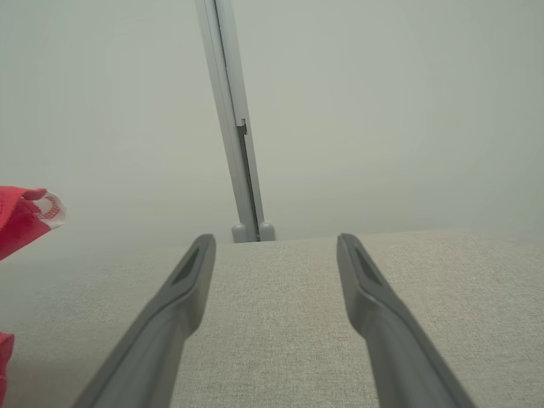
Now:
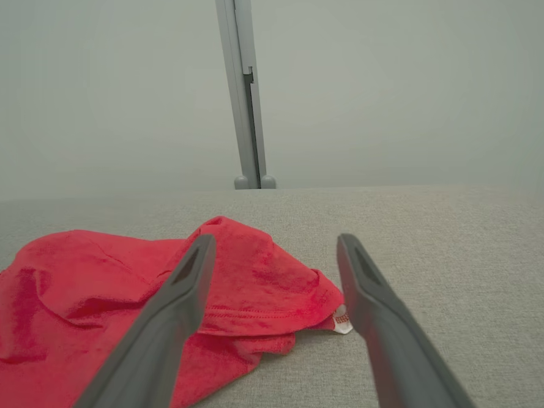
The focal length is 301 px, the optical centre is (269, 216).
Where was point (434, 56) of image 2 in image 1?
[423, 100]
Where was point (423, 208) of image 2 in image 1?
[429, 259]
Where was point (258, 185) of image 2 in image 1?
[256, 231]
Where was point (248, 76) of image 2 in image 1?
[242, 127]
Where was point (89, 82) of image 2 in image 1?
[85, 140]
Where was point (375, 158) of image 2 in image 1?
[373, 200]
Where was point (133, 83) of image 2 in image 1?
[129, 139]
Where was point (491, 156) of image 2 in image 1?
[491, 193]
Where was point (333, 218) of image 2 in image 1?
[334, 275]
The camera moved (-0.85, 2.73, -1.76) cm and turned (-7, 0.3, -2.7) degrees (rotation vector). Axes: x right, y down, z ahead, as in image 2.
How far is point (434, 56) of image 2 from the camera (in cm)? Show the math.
Same point in image 1: (423, 100)
Lens distortion: small
With the camera's turn undone = (423, 100) rotated by (7, -0.3, 2.7) degrees = (436, 64)
Shift in y = 64 - 56 = 8 px, too small to triangulate
Depth by eye ≈ 60.0 cm
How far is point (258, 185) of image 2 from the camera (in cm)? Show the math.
Same point in image 1: (256, 231)
Lens distortion: small
With the camera's turn undone = (256, 231) rotated by (7, -0.3, 2.7) degrees = (255, 194)
Shift in y = 194 - 185 = 9 px, too small to triangulate
Depth by eye ≈ 83.7 cm
